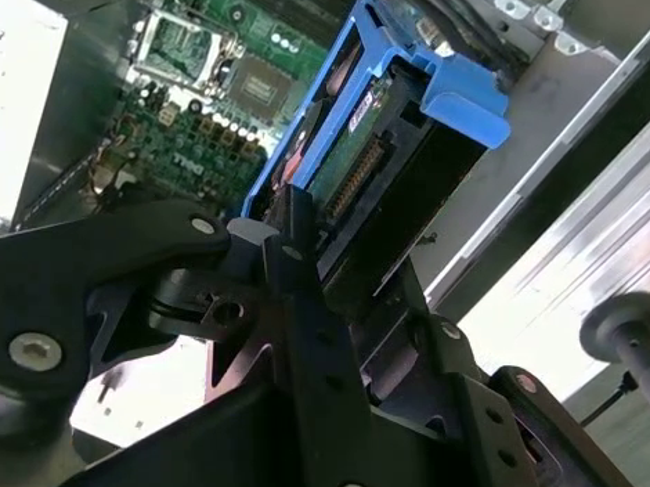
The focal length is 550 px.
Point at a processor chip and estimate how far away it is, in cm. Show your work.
Position in the image: (260, 86)
Edges: (234, 76), (284, 101)
Size in the image = √((284 − 234)² + (101 − 76)²) = 56 px
True size ≈ 4.1 cm
Depth = focal length × true size ÷ size in the image = 550 × 4.1 ÷ 56 = 40.3 cm
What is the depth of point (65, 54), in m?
0.279
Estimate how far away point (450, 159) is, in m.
0.125
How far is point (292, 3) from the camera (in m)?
0.372
